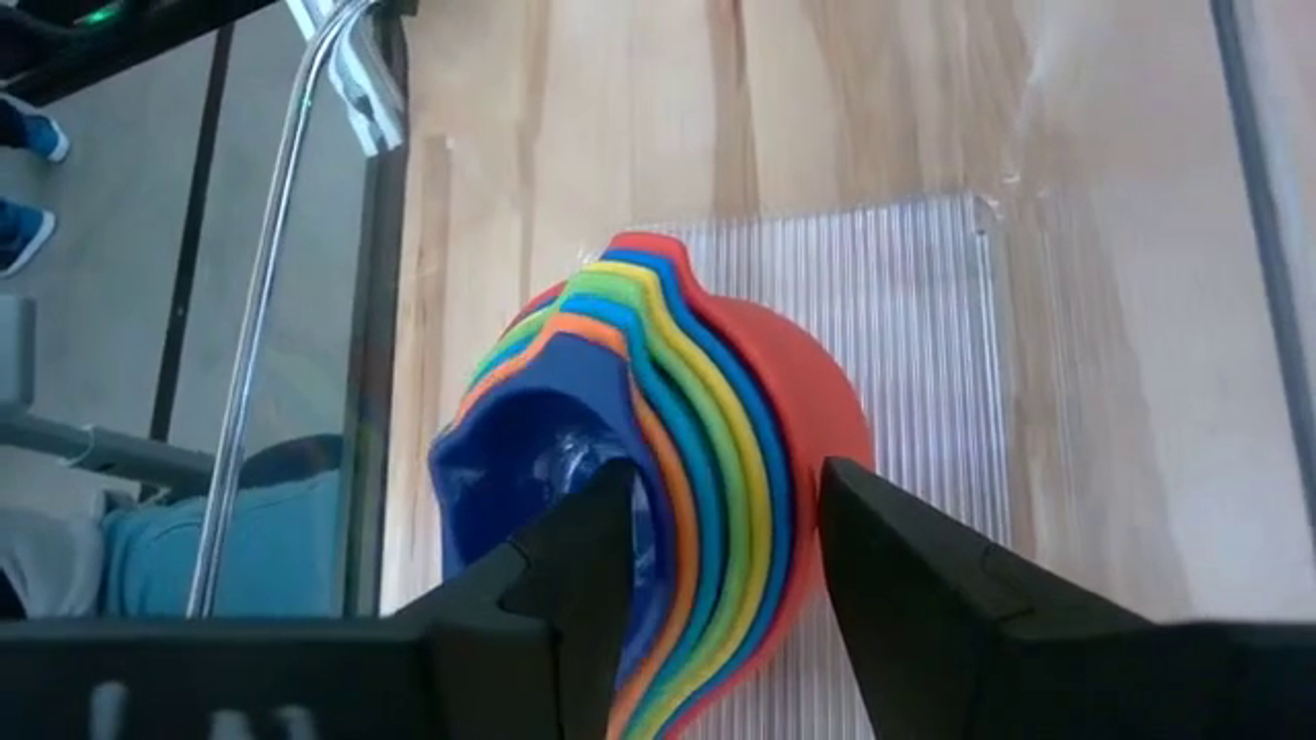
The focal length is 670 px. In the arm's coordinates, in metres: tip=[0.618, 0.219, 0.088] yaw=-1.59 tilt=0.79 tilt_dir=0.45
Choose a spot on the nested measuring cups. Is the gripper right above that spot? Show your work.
Nested measuring cups: pixel (659, 453)
Spot straight below the gripper: (731, 488)
Offset right in the picture ≈ -0.006 m
Offset up in the picture ≈ 0.004 m
Picture right, in the arm's axes = (cos(yaw), sin(yaw)) = (cos(-1.59), sin(-1.59)) = (-0.019, -1.000)
Picture up, in the arm's axes = (-sin(yaw), cos(yaw)) = (1.000, -0.019)
Move = offset right × picture right + offset up × picture up = -0.006 × (-0.019, -1.000) + 0.004 × (1.000, -0.019) = (0.004, 0.006) m
Goal = tip + move = (0.618, 0.219) + (0.004, 0.006) = (0.622, 0.225) m
Length of the move = √(0.004² + 0.006²) = 0.007 m
Lined up (within 0.02 m)? 0.007 < 0.02, so yes
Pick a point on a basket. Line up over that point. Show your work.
Basket: pixel (928, 268)
Spot straight below the gripper: (731, 488)
Offset right in the picture ≈ 0.034 m
Offset up in the picture ≈ 0.069 m
Picture right, in the arm's axes = (cos(yaw), sin(yaw)) = (cos(-1.59), sin(-1.59)) = (-0.019, -1.000)
Picture up, in the arm's axes = (-sin(yaw), cos(yaw)) = (1.000, -0.019)
Move = offset right × picture right + offset up × picture up = 0.034 × (-0.019, -1.000) + 0.069 × (1.000, -0.019) = (0.068, -0.035) m
Goal = tip + move = (0.618, 0.219) + (0.068, -0.035) = (0.686, 0.184) m
Length of the move = √(0.068² + (-0.035)²) = 0.076 m
Lined up before moving (within 0.02 m)? 0.076 ≥ 0.02, so no
